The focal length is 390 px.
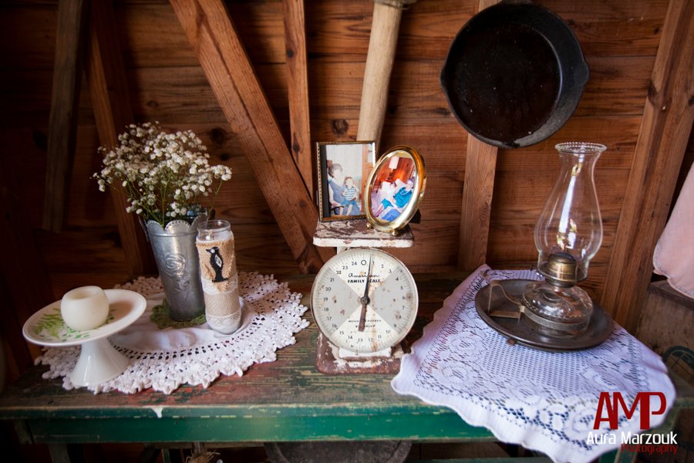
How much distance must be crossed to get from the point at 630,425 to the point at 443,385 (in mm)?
350

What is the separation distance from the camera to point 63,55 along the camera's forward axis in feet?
3.50

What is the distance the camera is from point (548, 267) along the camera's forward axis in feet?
3.10

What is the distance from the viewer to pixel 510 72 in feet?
3.48

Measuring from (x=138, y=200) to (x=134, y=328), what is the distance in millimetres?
324

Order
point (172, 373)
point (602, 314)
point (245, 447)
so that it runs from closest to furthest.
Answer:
point (172, 373), point (602, 314), point (245, 447)

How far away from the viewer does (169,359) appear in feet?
2.91

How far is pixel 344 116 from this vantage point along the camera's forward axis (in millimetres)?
1253

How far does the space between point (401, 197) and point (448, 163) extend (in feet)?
1.67

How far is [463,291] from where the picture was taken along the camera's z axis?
1.17 meters

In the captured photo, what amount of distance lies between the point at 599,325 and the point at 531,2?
2.68 ft

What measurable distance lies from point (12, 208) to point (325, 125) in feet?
3.19

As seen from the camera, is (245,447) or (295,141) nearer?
(295,141)

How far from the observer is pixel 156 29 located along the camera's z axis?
116cm

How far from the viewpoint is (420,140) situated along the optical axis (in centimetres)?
128

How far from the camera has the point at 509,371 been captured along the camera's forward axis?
0.85 m

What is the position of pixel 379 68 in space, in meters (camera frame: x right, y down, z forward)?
(0.09, -0.45, 1.09)

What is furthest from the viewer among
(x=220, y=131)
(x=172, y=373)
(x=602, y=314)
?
(x=220, y=131)

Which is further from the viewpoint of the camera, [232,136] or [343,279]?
[232,136]

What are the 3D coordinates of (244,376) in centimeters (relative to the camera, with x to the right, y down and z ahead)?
(-22, 32, 86)

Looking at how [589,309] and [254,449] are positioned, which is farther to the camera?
[254,449]

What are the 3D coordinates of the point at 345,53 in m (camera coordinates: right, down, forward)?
(-0.01, -0.54, 1.19)

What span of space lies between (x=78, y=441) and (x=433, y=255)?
1127mm
